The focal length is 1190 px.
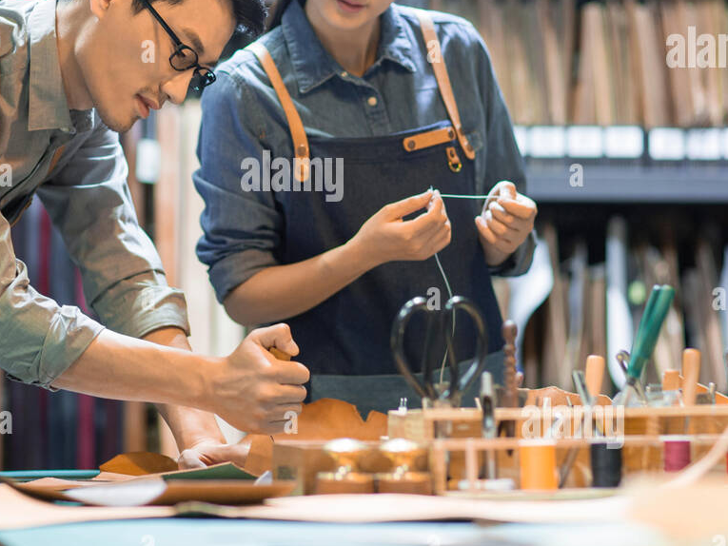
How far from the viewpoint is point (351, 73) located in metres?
2.11

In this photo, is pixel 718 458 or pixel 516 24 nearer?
pixel 718 458

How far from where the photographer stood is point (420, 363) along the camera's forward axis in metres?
2.06

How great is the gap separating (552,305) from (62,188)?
1.97m

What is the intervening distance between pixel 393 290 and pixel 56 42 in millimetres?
734

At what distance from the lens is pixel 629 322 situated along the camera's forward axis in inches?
136

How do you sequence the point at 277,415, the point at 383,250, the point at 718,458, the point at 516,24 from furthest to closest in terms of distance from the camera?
the point at 516,24 > the point at 383,250 > the point at 277,415 > the point at 718,458

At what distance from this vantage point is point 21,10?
1700 mm

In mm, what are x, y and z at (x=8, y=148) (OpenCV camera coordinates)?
(-512, -178, 1683)

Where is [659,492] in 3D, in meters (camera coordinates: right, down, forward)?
(0.26, 0.19, 1.07)

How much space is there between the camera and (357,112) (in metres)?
2.11

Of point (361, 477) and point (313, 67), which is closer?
point (361, 477)

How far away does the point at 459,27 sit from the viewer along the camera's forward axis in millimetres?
2196

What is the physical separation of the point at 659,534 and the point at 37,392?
2.80m

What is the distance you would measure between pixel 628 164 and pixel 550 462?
2246 mm

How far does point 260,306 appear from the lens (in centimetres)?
196

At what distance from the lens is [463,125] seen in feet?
7.01

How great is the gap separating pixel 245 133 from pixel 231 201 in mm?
118

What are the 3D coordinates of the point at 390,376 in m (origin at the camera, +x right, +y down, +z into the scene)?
(0.04, 0.17, 2.02)

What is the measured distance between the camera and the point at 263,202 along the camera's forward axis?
2.00m

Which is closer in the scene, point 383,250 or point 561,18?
point 383,250

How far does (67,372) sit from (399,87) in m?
0.93

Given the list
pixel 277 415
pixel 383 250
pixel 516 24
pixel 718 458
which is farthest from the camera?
pixel 516 24
